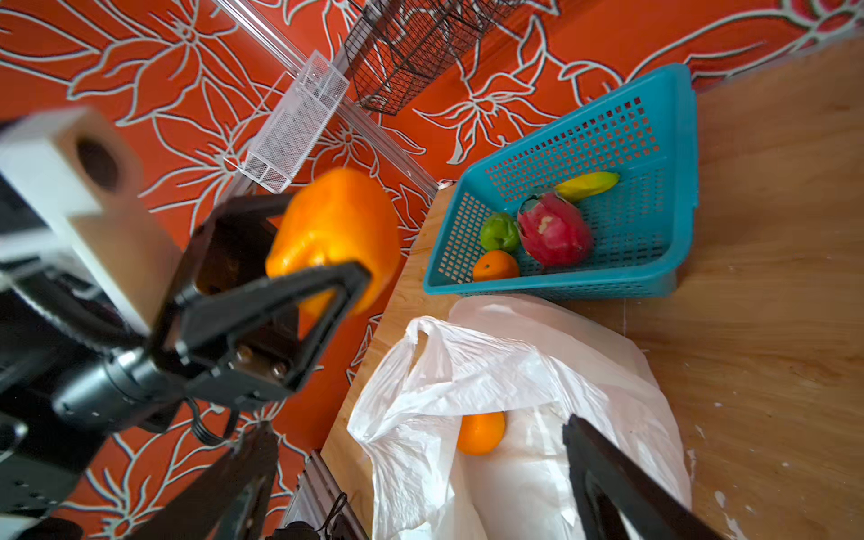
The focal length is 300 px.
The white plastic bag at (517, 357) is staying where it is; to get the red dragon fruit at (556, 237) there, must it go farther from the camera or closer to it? closer
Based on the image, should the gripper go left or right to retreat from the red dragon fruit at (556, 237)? left
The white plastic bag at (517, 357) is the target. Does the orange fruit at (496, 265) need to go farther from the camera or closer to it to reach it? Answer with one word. closer
